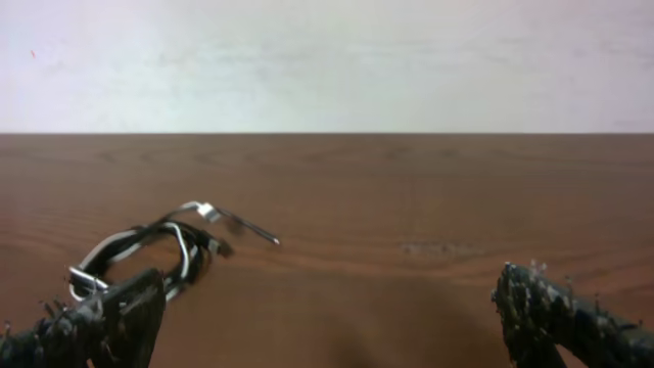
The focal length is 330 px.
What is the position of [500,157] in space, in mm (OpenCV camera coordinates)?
(268, -37, 502)

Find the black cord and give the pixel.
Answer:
[153,234]

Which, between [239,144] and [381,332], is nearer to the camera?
[381,332]

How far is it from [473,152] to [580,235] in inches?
8.04

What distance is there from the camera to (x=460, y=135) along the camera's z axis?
0.580 meters

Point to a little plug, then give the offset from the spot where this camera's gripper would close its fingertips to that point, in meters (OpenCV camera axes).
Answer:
(209, 213), offset (-0.119, -0.003, 0.254)

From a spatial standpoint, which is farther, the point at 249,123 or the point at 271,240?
the point at 249,123

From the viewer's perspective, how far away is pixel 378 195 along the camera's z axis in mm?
441

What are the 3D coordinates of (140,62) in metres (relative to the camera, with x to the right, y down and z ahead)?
(-0.348, -0.227, 0.625)

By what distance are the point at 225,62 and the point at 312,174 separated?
27.6 centimetres

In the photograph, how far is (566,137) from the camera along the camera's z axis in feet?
1.791

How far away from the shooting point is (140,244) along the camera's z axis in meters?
0.386

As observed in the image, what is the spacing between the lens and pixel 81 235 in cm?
41.5

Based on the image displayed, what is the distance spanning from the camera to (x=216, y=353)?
0.879ft

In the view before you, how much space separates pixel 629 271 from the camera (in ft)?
1.001

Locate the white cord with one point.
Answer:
(112,240)

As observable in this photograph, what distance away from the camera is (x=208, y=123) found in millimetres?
667

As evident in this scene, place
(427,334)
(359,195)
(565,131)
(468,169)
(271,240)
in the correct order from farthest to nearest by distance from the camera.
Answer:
(565,131) > (468,169) > (359,195) > (271,240) > (427,334)

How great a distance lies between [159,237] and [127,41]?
422mm

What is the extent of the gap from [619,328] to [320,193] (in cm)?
40.0
